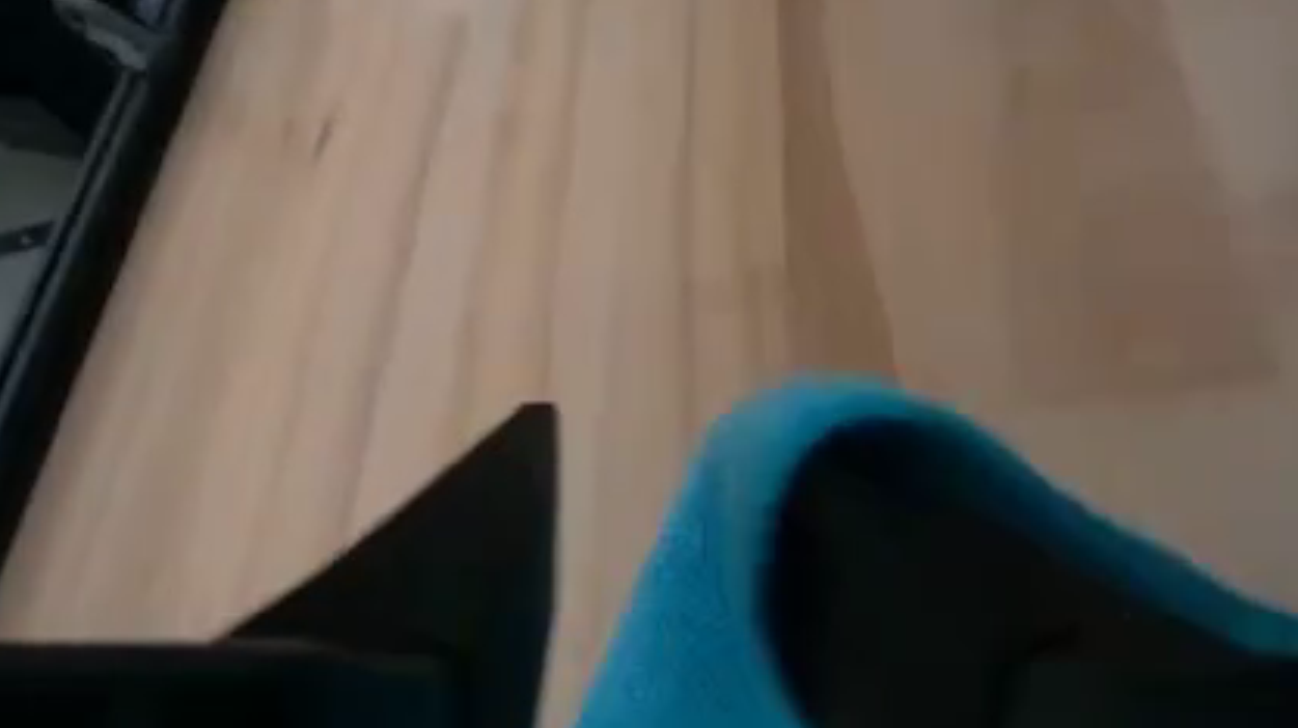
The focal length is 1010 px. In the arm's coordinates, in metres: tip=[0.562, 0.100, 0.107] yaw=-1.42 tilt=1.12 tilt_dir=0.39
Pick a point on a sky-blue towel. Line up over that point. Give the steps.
Sky-blue towel: pixel (745, 533)
Spot straight below the gripper: (898, 725)
Offset right in the image ≈ 0.006 m (as if seen from straight overhead; perspective puts the point's pixel left of the landing spot)
Offset up in the image ≈ -0.008 m (as if seen from straight overhead; perspective puts the point's pixel above the landing spot)
Image right, in the arm's axes = (cos(yaw), sin(yaw)) = (cos(-1.42), sin(-1.42)) = (0.150, -0.989)
Image up, in the arm's axes = (-sin(yaw), cos(yaw)) = (0.989, 0.150)
Move = offset right * image right + offset up * image up = 0.006 * (0.150, -0.989) + (-0.008) * (0.989, 0.150) = (-0.007, -0.007) m
Target = tip + move = (0.562, 0.100) + (-0.007, -0.007) = (0.555, 0.093) m
Length of the move = sqrt((-0.007)^2 + (-0.007)^2) = 0.010 m
Lined up before the move (within 0.02 m)? 0.010 < 0.02, so yes
